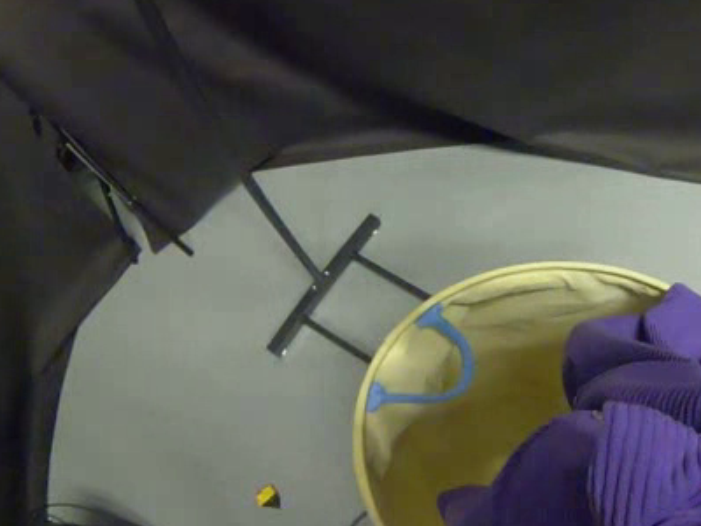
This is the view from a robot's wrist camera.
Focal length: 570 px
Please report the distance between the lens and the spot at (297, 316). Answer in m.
1.036
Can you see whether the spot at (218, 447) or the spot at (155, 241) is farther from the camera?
spot at (155, 241)
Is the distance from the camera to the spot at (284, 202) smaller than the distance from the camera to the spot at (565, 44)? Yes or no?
No
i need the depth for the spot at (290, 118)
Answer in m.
1.054
